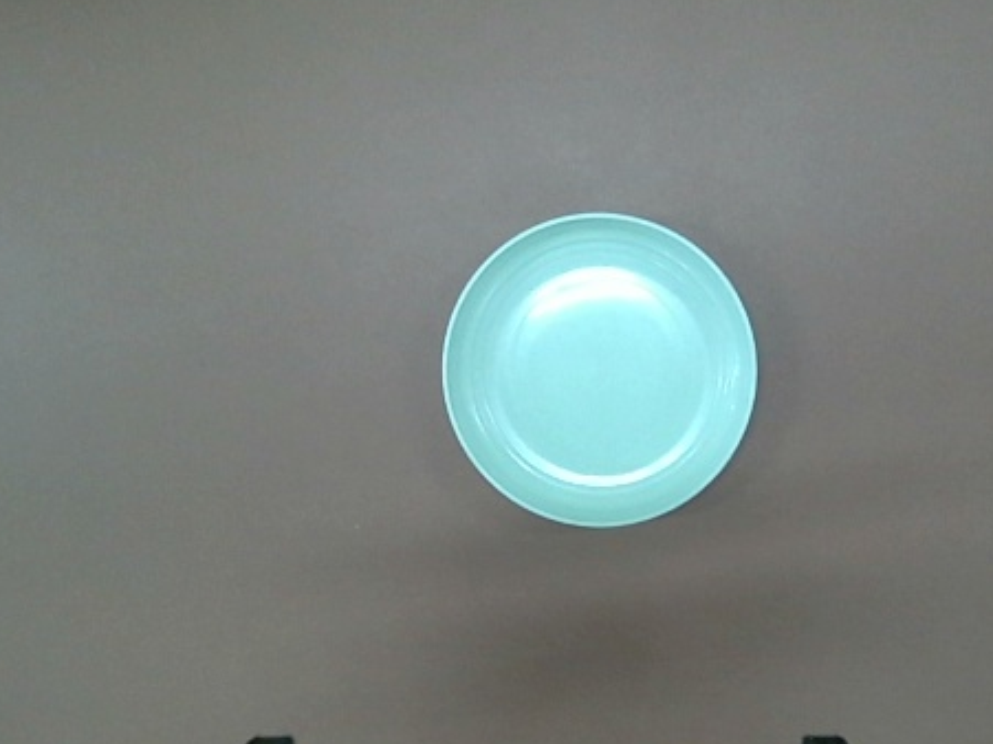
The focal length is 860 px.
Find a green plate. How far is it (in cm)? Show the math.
Position in the image: (599, 370)
Edges: (441, 370), (758, 370)
Size in the image = 758 − 441 = 317 px
Physical size ≈ 20.1 cm
Distance = focal length × physical size ÷ size in the image = 860 × 20.1 ÷ 317 = 54.5 cm
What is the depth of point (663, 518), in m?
0.573
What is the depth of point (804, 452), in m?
0.566
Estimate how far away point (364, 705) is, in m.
0.593
